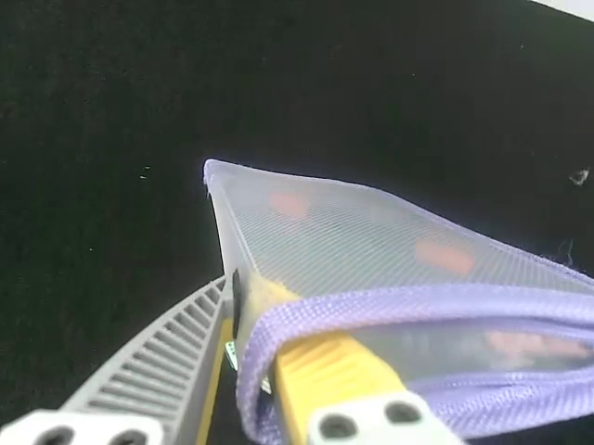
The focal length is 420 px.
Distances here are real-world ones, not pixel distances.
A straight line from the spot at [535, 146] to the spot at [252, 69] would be 270 mm long.
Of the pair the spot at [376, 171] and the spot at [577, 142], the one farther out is the spot at [577, 142].
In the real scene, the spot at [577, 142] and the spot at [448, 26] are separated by 168 mm, point to point.
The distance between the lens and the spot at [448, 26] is 396 mm.
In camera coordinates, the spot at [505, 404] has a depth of 127 mm.
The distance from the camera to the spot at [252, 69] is 343 mm.
